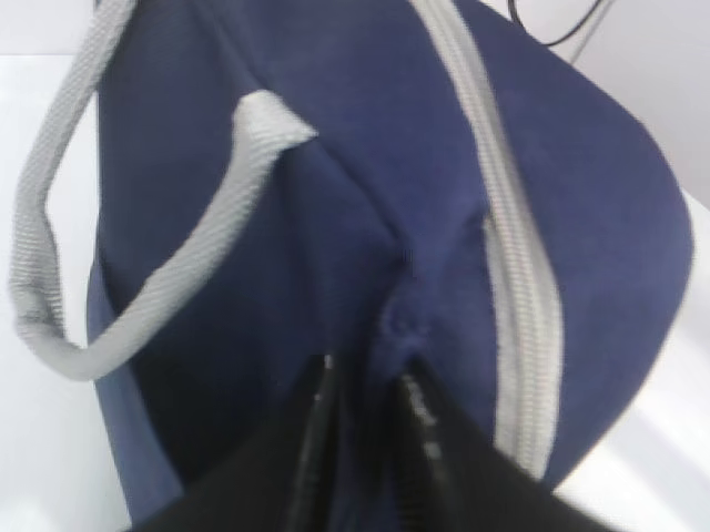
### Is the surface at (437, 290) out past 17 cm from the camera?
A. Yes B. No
B.

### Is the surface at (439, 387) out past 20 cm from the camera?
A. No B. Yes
A.

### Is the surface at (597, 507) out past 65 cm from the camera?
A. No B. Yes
A.

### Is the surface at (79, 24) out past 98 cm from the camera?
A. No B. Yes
A.

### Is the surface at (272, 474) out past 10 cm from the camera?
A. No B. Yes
A.

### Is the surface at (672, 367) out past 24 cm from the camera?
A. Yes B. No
A.

